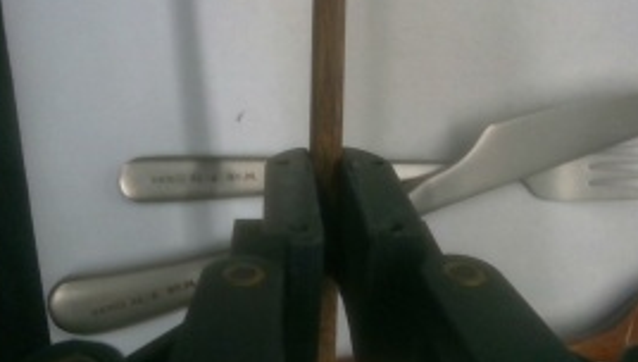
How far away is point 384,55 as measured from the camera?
16.6 centimetres

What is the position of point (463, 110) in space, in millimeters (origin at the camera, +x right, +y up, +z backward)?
(48, 24, -176)

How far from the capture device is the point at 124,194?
5.62 inches

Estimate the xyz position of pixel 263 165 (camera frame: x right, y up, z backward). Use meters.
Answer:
(-0.017, 0.005, -0.153)

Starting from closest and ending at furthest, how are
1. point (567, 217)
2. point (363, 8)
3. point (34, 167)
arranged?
point (34, 167) → point (363, 8) → point (567, 217)

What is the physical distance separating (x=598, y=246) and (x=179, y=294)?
150mm

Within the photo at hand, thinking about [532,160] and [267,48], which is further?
[532,160]

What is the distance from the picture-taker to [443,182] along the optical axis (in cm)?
16.7

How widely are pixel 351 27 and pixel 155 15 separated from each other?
60 millimetres

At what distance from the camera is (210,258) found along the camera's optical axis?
0.149 meters

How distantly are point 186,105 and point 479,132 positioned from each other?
3.85 inches

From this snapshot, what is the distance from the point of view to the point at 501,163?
171 mm

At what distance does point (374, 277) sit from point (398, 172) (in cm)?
9.2

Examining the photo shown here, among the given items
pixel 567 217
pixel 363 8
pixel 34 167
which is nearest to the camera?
pixel 34 167

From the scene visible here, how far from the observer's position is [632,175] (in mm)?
198

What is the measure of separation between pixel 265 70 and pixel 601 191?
0.129 meters

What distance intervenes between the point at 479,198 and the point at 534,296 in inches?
1.63

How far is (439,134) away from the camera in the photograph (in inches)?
6.85

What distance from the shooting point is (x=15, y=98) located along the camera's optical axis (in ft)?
0.437

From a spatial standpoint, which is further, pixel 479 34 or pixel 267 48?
pixel 479 34

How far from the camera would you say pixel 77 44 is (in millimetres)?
137

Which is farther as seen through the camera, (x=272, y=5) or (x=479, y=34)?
(x=479, y=34)

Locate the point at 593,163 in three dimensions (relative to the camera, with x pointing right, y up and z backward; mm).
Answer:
(96, 7, -189)
